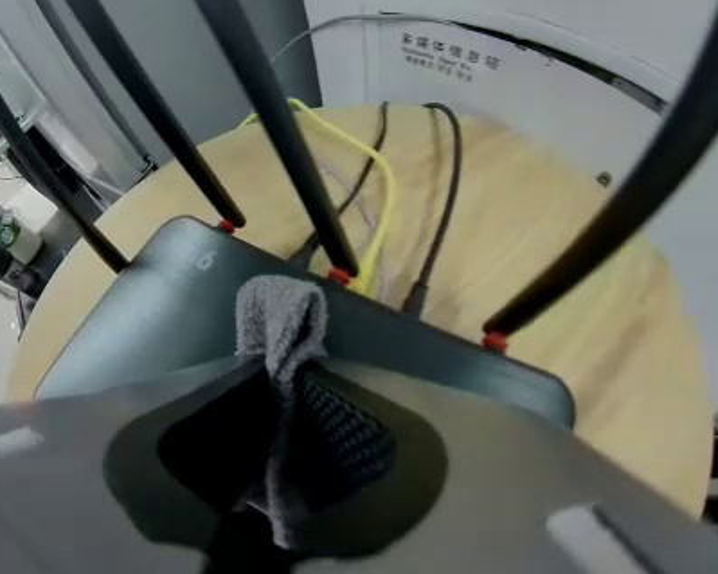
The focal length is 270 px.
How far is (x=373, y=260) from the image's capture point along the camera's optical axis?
0.171 meters

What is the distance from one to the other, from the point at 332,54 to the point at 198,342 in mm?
379

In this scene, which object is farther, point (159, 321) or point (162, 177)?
point (162, 177)

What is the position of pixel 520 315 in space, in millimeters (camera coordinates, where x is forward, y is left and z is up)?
(108, -64, -13)

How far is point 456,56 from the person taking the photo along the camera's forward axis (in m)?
0.209

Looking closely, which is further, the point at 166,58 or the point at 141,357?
the point at 166,58

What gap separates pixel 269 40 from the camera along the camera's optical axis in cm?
35.5

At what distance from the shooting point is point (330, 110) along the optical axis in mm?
254

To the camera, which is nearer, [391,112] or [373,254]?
[373,254]

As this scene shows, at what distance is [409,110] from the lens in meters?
0.251

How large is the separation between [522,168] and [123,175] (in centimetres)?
44.0

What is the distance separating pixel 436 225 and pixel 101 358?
9.08 inches

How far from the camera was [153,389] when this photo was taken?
64 millimetres

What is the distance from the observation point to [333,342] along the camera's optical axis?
120mm

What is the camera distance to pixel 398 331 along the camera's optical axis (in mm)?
122

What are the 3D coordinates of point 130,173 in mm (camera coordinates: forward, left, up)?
(240, 285, 135)

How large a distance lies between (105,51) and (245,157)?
0.184 m

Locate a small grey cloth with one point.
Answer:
(281,306)
